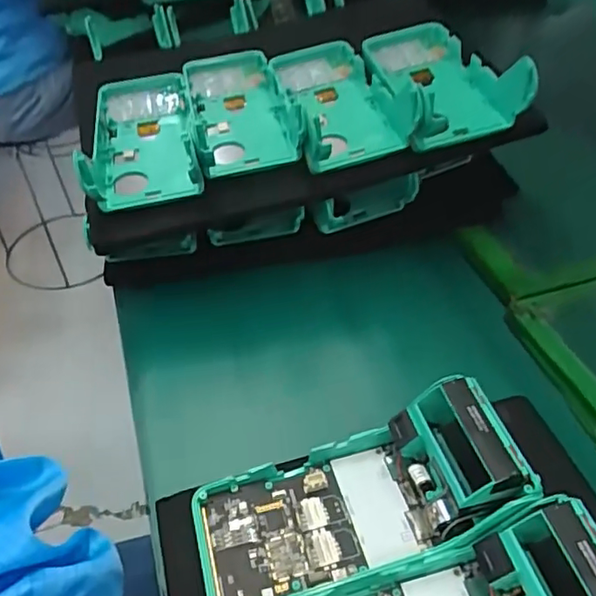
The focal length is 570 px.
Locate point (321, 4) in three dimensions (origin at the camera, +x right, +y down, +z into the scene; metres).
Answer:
(0.027, -0.340, 0.659)

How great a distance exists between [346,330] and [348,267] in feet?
0.195

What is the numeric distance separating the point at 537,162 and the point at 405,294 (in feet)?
1.229

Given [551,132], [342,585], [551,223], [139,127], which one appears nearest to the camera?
[342,585]

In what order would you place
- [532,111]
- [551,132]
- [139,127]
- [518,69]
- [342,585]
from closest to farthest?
1. [342,585]
2. [518,69]
3. [532,111]
4. [139,127]
5. [551,132]

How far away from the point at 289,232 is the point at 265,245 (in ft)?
0.080

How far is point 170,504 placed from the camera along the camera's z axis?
33.1cm

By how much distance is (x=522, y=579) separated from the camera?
0.258 m

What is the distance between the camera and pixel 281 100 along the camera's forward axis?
1.574 ft

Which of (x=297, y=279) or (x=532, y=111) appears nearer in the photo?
(x=532, y=111)

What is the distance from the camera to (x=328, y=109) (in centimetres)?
47.9

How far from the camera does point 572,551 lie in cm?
24.7

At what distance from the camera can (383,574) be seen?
284mm

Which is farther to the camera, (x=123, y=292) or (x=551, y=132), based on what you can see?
(x=551, y=132)

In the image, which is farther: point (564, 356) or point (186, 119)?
point (186, 119)

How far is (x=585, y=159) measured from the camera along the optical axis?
76.2 cm

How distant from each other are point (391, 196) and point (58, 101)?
1.008m

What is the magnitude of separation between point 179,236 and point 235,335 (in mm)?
128

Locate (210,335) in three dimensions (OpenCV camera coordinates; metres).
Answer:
(-0.078, 0.033, 0.508)

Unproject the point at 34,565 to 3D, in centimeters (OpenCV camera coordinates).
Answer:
(-12.3, 12.5, 26.6)

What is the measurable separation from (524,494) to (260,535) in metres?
0.138

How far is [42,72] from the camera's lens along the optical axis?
1185mm

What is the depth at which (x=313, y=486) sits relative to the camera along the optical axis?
1.062 feet
